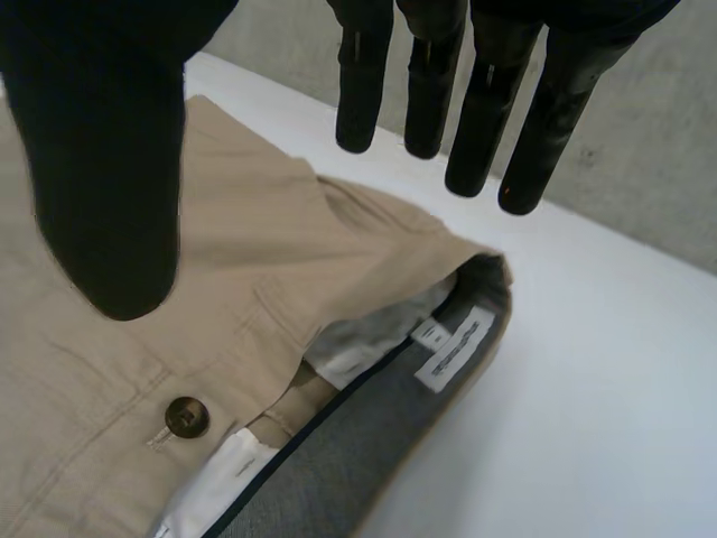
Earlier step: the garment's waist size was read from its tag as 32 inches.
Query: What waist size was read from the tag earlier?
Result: 32 inches
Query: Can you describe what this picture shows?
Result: Black robotic fingers hover over a tan garment with a dark button and white labels inside, lying on a white surface.
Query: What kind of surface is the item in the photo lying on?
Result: A smooth white surface
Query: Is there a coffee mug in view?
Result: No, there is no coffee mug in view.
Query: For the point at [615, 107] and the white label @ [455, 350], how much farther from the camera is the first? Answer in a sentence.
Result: It's 267 millimetres farther away.
